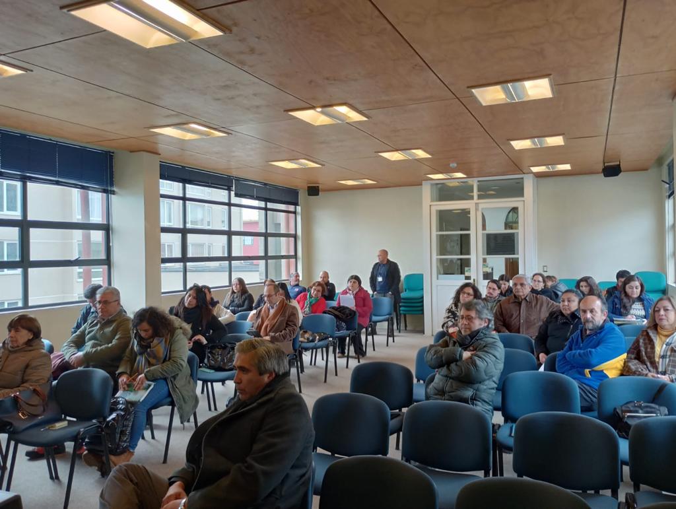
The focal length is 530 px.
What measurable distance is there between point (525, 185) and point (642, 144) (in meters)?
2.70

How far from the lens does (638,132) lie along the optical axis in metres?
6.29

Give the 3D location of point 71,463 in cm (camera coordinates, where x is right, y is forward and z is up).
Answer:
(-174, 343, -136)

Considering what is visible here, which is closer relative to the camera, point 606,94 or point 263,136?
point 606,94

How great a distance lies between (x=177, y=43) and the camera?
3.39 meters

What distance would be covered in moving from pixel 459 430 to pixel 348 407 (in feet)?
2.13

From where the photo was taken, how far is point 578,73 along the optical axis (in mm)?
4039

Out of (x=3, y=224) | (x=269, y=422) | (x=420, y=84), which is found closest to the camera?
(x=269, y=422)

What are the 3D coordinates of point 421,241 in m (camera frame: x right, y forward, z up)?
(1.80, 11.36, 0.27)

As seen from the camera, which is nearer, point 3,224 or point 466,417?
point 466,417

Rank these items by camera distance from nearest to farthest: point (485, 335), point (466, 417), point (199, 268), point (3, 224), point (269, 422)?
1. point (269, 422)
2. point (466, 417)
3. point (485, 335)
4. point (3, 224)
5. point (199, 268)

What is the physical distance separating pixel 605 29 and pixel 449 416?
249 cm

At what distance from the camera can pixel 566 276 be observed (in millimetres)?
10062

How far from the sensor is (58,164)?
21.3ft

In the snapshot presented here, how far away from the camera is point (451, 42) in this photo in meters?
3.40

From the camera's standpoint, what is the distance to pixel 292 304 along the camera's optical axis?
6.15 metres

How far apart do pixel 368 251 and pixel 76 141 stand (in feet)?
21.9

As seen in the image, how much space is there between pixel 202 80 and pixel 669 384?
12.8 feet

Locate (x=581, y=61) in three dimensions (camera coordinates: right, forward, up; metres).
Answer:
(1.74, 3.76, 1.38)

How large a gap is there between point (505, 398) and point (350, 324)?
4042mm

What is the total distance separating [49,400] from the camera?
3.88 metres

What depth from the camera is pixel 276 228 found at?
11.4 metres
